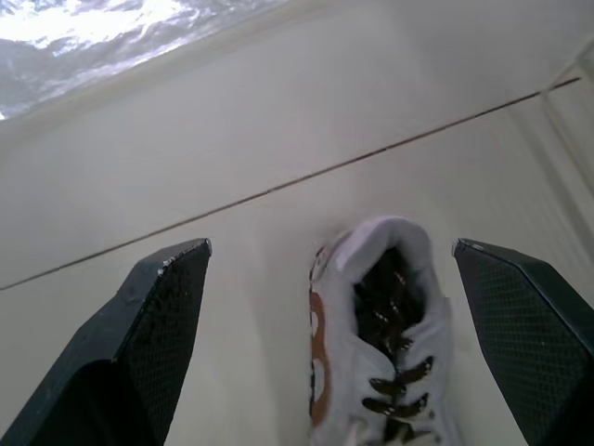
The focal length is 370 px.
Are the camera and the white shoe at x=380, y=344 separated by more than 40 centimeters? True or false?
False
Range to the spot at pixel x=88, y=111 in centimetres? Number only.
22.3
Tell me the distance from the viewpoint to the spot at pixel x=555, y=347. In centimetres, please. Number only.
6.3
